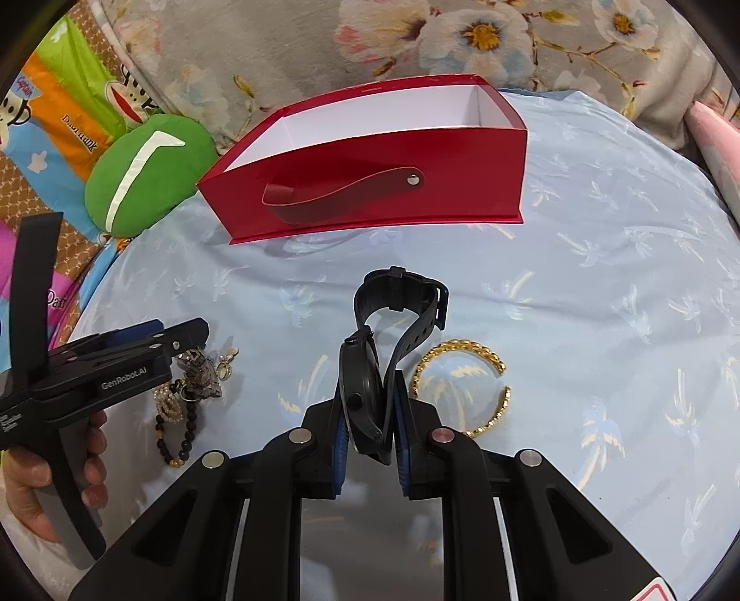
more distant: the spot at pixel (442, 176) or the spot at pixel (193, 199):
the spot at pixel (193, 199)
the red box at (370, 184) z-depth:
9 inches
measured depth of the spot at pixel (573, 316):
6 inches
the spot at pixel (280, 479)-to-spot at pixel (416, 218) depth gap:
8 inches
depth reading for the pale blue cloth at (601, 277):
7 inches
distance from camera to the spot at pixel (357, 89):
13 inches
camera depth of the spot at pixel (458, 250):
9 inches
